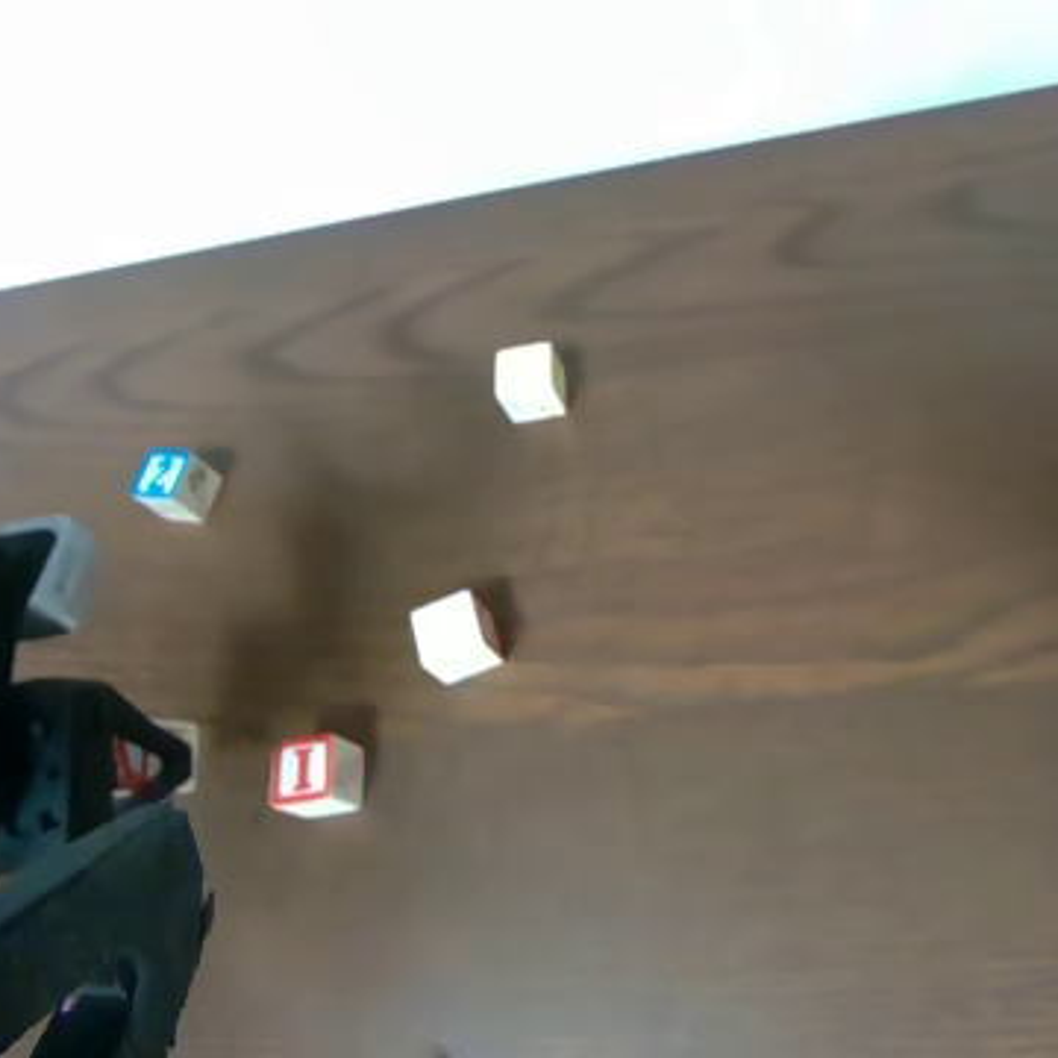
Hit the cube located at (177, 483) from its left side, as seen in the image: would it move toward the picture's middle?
yes
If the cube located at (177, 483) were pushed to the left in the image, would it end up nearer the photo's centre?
no
